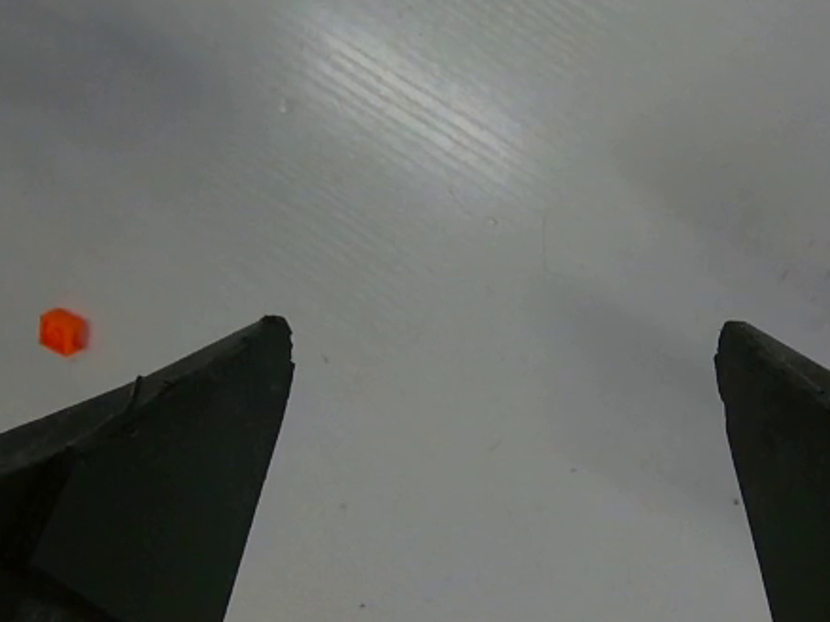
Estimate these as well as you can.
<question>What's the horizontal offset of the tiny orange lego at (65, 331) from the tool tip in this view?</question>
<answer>About 0.201 m left.</answer>
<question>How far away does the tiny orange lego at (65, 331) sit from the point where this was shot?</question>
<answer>The tiny orange lego at (65, 331) sits about 0.328 m away.</answer>
